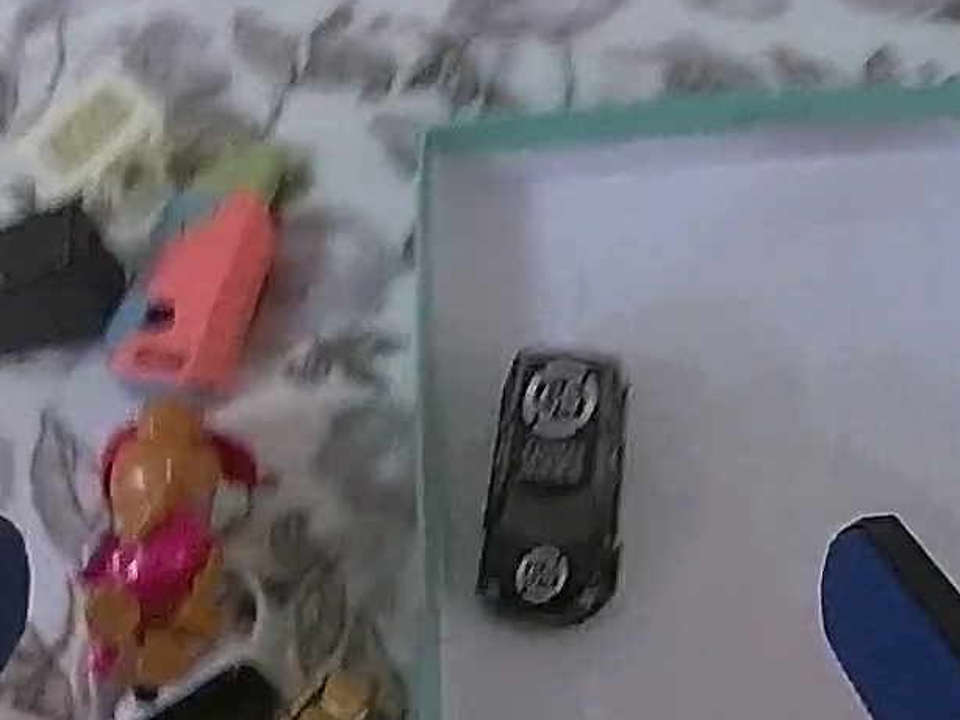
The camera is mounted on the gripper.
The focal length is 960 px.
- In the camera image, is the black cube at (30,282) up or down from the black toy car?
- up
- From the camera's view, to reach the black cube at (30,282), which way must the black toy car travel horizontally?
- left
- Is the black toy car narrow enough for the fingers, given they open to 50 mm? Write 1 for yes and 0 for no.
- 1
